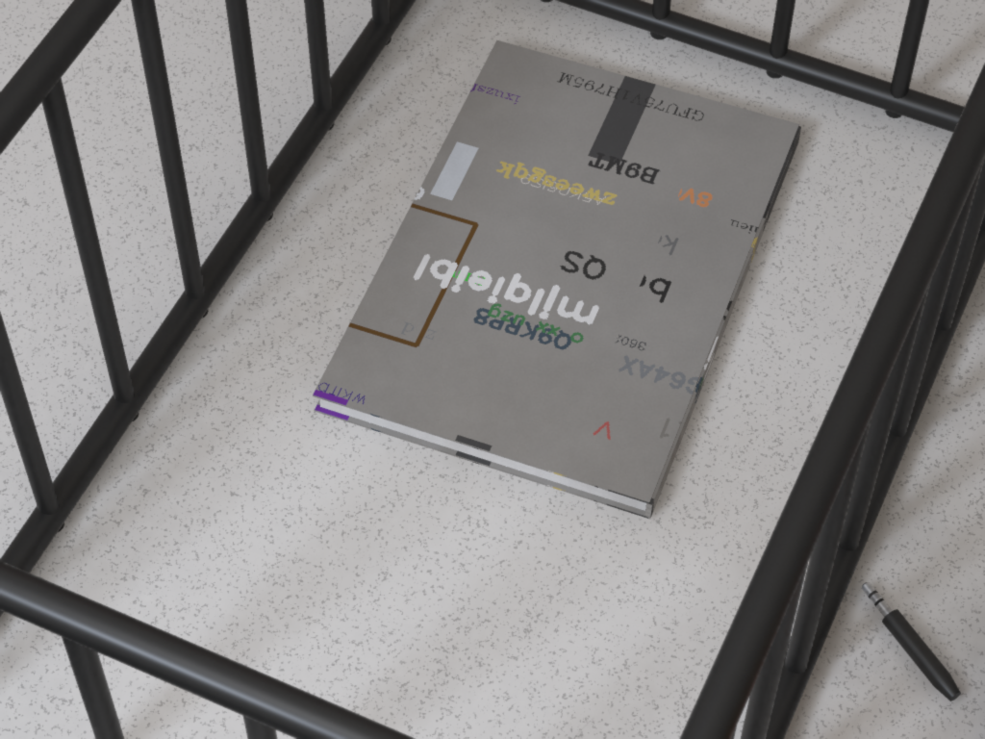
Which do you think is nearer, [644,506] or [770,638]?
[770,638]

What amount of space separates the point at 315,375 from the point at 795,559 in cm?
29.1

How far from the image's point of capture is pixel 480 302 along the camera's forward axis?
782 millimetres

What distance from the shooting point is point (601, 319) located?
777 mm

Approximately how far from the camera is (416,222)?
803 millimetres

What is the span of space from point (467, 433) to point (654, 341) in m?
0.078

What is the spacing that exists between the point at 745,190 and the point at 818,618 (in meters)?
0.206

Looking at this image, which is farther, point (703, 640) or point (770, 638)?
point (703, 640)

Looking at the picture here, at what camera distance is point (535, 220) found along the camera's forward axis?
80.4 cm

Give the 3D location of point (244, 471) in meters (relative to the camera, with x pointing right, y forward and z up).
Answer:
(-0.086, 0.752, -0.036)

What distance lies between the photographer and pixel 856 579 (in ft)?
2.387

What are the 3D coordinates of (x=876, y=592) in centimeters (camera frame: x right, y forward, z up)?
(12.8, 71.9, -7.4)

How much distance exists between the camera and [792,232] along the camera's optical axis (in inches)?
32.05

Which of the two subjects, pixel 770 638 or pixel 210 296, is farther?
pixel 210 296

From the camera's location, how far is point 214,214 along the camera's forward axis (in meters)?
0.818

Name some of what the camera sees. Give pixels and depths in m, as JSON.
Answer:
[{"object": "book", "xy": [564, 277], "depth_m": 0.788}]

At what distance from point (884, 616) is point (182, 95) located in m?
0.344

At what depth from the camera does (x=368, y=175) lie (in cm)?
83.0
